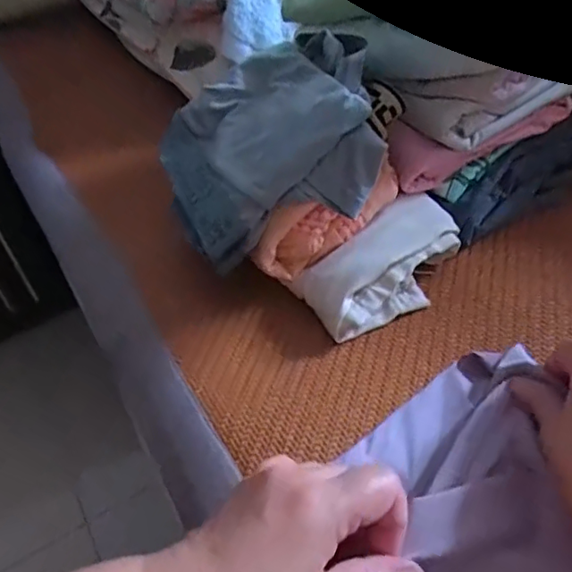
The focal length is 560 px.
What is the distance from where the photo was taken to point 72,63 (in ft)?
2.53

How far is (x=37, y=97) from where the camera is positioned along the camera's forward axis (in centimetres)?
71.7

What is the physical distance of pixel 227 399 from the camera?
0.37 meters

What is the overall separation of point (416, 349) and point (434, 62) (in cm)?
21.1

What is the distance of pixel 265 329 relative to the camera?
1.355ft

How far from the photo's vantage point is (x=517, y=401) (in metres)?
0.33

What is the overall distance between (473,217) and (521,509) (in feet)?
0.74

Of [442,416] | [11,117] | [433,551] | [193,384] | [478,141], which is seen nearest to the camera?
[433,551]

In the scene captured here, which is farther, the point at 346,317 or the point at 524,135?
the point at 524,135

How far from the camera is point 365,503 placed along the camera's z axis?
23.8 centimetres

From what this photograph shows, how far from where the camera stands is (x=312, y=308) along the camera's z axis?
16.27 inches

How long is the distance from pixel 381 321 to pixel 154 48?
0.46m

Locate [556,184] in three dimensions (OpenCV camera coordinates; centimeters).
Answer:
(22.7, -8.5, 47.3)

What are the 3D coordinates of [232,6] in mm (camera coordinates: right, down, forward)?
(-53, -276, 558)

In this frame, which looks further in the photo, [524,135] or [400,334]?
[524,135]

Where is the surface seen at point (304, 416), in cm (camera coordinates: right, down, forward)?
(1.2, 8.2, 35.6)

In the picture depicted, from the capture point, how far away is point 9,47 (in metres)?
0.77

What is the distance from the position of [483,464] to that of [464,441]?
0.02 m

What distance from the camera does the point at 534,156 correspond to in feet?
1.53

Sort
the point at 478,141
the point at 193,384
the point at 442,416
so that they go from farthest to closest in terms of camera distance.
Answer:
the point at 478,141 > the point at 193,384 > the point at 442,416

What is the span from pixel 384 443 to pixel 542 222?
0.24 m

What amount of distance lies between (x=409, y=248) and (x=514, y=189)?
0.385 ft

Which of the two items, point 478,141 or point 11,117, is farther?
point 11,117
